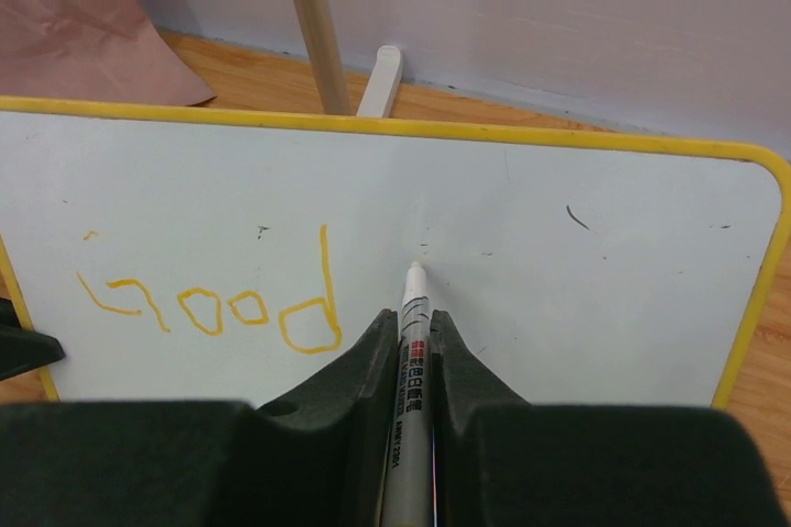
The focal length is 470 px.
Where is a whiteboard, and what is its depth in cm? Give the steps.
Position in the image: (589, 247)
Edges: (5, 253), (749, 297)
Span in pixels = √((749 − 5)² + (297 − 253)²) = 745 px
True span ≈ 34.0 cm
Distance = focal length × true span / span in pixels = 470 × 34.0 / 745 = 21.4 cm
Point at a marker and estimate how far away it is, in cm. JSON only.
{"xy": [414, 397], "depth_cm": 10.7}
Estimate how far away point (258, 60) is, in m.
0.59
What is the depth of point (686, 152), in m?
0.18
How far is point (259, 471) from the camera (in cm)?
4.1
